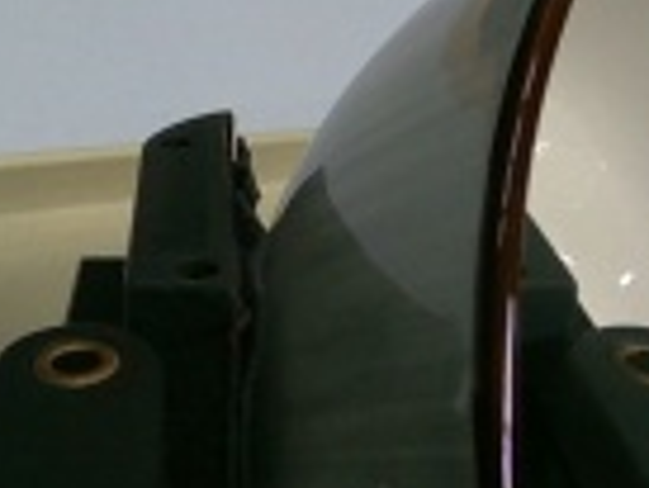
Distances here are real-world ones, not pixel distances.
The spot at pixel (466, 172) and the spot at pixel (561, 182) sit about 0.102 metres from each other.
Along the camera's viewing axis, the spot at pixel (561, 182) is 0.181 metres out.
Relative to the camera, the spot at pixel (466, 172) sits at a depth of 0.083 metres.
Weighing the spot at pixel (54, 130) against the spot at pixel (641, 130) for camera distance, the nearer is the spot at pixel (641, 130).
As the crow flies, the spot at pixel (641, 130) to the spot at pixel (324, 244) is 0.104 metres.
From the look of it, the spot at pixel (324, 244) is 0.094 metres from the camera.
